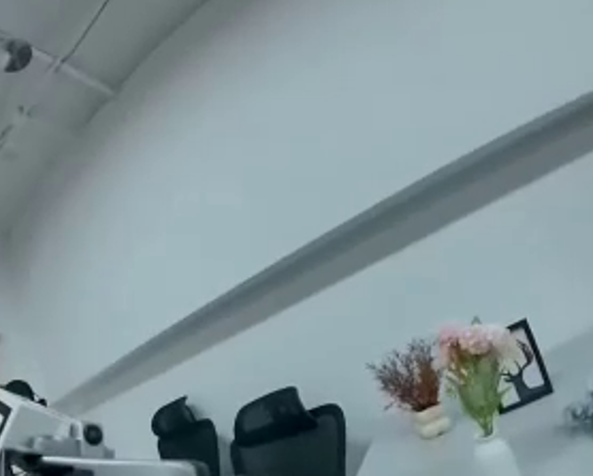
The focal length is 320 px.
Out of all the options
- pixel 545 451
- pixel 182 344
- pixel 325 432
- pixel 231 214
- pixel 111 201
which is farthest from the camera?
pixel 111 201

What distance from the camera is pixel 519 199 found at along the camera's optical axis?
113.0 centimetres

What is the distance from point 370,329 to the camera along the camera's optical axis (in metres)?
1.215

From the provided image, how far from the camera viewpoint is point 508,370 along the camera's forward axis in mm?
697

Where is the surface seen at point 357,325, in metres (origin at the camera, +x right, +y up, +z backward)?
(0.245, -0.336, -1.240)

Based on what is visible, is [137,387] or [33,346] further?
[33,346]

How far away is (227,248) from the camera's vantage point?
1.360 meters

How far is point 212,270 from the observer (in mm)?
1368

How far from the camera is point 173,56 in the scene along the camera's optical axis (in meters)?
1.756

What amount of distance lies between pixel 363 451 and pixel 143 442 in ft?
4.265

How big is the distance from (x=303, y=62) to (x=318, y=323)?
1118mm

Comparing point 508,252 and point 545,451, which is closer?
point 545,451

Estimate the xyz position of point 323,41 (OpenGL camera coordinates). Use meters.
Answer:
(0.127, 0.864, -1.399)

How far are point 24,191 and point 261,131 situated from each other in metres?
2.104

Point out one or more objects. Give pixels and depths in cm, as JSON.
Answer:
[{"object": "vase", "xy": [498, 472], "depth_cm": 33.6}]

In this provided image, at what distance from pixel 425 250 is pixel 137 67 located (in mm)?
1961

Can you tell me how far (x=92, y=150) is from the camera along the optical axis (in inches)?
75.07

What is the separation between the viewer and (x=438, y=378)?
0.773m
